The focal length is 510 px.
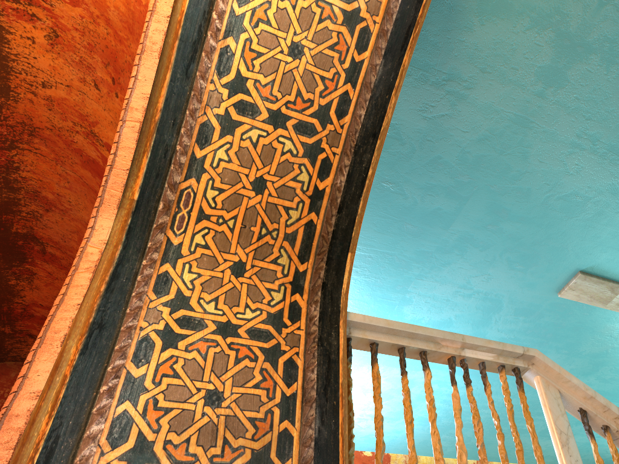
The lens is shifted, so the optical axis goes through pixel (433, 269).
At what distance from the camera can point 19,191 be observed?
435 cm

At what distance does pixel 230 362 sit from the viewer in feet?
7.29

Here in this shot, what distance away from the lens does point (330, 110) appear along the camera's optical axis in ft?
8.91

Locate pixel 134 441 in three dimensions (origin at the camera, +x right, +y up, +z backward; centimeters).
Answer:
(-106, -62, -184)

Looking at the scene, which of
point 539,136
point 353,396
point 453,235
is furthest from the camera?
point 353,396

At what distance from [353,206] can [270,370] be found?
101 cm

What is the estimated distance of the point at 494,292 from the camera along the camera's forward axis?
4.93 meters

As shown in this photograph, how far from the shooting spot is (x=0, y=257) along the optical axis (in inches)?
188

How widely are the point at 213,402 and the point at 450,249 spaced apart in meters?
2.66

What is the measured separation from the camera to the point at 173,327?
221cm

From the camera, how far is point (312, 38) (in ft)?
8.50

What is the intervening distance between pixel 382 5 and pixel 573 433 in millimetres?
6612

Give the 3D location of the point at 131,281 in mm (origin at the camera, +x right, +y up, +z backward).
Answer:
(-1326, -57, -2260)

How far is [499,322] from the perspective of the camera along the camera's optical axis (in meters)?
5.29

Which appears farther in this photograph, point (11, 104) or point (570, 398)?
point (11, 104)

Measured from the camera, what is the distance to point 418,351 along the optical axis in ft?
9.57

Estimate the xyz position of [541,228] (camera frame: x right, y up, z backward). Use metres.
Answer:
(0.92, 0.35, -4.39)

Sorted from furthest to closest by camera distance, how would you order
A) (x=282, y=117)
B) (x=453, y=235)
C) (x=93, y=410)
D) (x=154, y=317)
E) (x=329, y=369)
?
(x=453, y=235), (x=282, y=117), (x=329, y=369), (x=154, y=317), (x=93, y=410)

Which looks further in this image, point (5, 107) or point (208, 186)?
point (5, 107)

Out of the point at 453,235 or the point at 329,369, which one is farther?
the point at 453,235

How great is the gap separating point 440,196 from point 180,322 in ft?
7.33

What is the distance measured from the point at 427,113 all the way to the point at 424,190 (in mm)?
643

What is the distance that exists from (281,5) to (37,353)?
1839 mm
